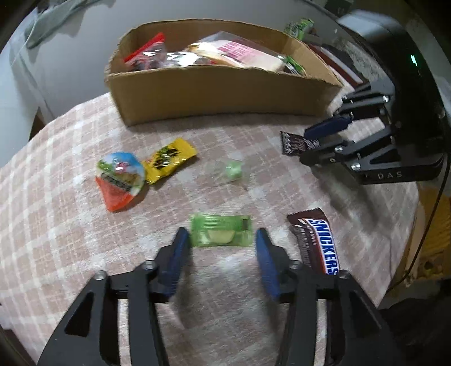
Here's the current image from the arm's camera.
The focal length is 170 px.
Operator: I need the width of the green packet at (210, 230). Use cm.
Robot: approx. 2.2 centimeters
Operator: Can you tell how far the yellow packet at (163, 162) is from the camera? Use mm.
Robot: approx. 131 millimeters
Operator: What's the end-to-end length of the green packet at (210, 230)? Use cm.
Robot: approx. 4.7 centimeters
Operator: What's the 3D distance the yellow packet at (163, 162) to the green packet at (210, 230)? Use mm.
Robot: approx. 65 millimeters
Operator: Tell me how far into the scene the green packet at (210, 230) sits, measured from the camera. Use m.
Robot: approx. 0.125 meters
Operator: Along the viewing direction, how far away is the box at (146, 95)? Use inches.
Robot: approx. 4.7 inches
